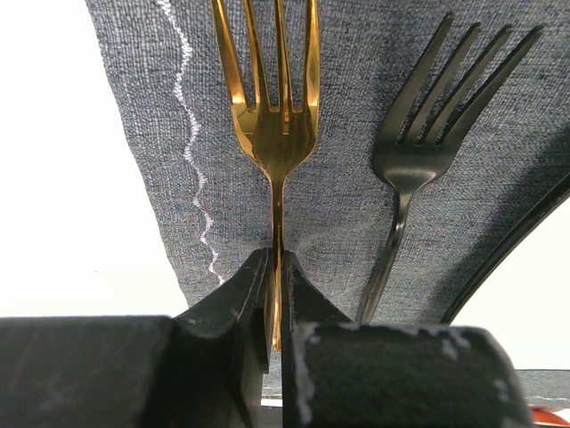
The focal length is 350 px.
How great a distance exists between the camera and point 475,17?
8.2 cm

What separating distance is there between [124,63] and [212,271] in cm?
10.2

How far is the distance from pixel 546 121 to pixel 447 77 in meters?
0.036

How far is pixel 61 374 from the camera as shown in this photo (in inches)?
1.22

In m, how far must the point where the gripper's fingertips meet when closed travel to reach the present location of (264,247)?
0.007

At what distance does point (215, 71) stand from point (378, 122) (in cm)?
4.9

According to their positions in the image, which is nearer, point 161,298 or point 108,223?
point 108,223

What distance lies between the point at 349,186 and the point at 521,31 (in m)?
0.064

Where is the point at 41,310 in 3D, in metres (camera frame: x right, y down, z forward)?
(-0.151, 0.057, 0.211)

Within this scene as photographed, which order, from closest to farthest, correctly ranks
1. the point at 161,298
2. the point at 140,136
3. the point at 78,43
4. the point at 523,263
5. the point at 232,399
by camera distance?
the point at 232,399 < the point at 78,43 < the point at 140,136 < the point at 523,263 < the point at 161,298

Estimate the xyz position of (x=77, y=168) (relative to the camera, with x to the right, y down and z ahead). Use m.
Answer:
(-0.074, -0.017, 0.122)

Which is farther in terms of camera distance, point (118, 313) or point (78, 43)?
point (118, 313)

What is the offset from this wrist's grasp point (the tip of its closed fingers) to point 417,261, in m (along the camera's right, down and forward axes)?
(0.062, 0.004, 0.007)

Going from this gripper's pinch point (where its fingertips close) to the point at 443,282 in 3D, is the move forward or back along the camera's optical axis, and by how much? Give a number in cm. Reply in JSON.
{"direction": "forward", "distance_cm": 1.9}

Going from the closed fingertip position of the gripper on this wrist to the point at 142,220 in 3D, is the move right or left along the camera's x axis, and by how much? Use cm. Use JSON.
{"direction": "left", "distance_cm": 5.5}

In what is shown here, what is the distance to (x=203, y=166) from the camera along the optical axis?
0.119 meters

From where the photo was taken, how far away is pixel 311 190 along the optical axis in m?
0.127

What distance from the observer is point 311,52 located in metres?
0.088

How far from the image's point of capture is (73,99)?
101mm

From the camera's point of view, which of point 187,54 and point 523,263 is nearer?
point 187,54

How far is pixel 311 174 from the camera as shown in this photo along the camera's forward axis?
121 millimetres

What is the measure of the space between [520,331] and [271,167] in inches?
7.54

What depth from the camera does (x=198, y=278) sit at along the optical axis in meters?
0.174

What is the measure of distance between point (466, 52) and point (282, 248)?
9.3 cm

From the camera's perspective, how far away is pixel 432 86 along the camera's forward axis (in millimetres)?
94

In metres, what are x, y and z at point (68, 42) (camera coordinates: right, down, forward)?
(-0.057, -0.045, 0.089)

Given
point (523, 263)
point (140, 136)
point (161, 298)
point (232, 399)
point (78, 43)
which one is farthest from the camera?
point (161, 298)
